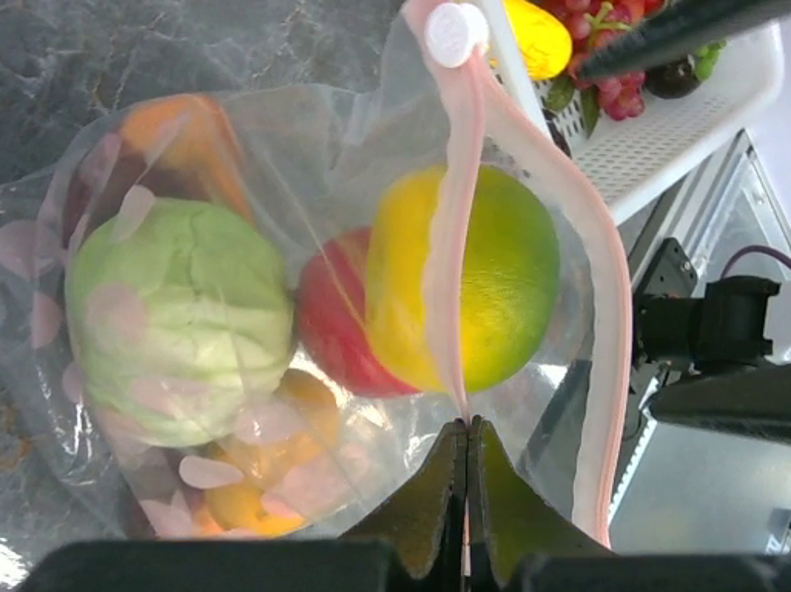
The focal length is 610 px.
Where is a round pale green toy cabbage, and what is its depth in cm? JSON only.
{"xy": [176, 299], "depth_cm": 22.0}
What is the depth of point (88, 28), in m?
0.303
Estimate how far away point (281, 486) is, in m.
0.269
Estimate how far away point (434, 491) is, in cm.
9.9
